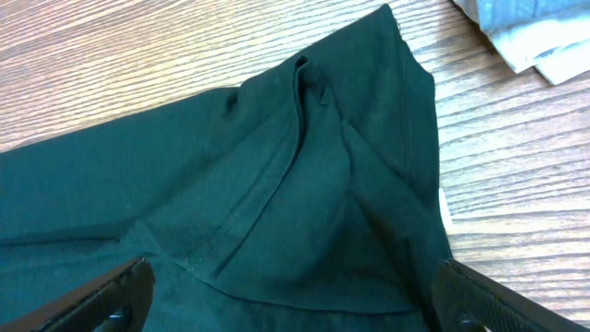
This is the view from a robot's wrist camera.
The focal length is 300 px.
[request] Relative to the TCP, is the small white label near column 444, row 207 off to the right? (yes/no)
[reply] Yes.
[request] how far till the fingertips are even with the small white label near column 444, row 207
Roughly is fine.
[reply] 0.10 metres.
